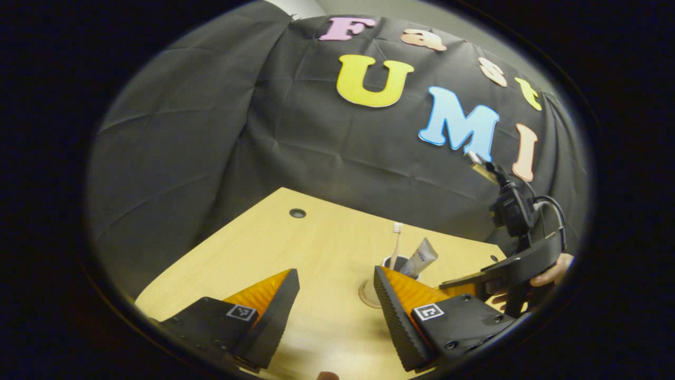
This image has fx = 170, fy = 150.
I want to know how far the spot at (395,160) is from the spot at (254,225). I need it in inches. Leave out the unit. 25
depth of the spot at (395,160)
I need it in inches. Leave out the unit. 28
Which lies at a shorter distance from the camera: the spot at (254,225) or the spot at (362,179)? spot at (254,225)
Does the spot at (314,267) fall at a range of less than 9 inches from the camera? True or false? False
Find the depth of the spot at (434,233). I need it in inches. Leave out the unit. 27
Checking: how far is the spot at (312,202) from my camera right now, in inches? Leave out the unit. 28
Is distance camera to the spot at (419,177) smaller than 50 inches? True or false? True
